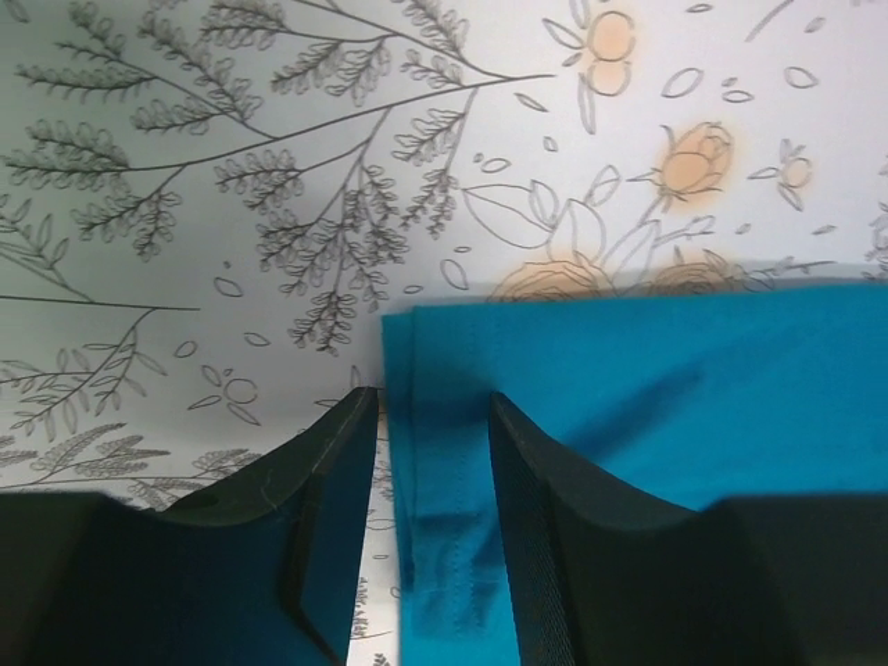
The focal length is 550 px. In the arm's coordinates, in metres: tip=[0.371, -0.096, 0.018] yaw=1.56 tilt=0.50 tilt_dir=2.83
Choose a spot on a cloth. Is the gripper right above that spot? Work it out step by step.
Cloth: at (704, 398)
Going straight down, the gripper lands at: (426, 397)
Error right in the picture ≈ 0.085 m
Error up in the picture ≈ -0.006 m
Picture right, in the arm's axes = (cos(yaw), sin(yaw)) = (cos(1.56), sin(1.56)) = (0.011, 1.000)
Picture up, in the arm's axes = (-sin(yaw), cos(yaw)) = (-1.000, 0.011)
Move = error right × picture right + error up × picture up = 0.085 × (0.011, 1.000) + (-0.006) × (-1.000, 0.011) = (0.007, 0.085) m
Target = tip + move = (0.371, -0.096) + (0.007, 0.085) = (0.378, -0.011) m
Length of the move = √(0.007² + 0.085²) = 0.085 m
Lined up (within 0.02 m)? 0.085 ≥ 0.02, so no
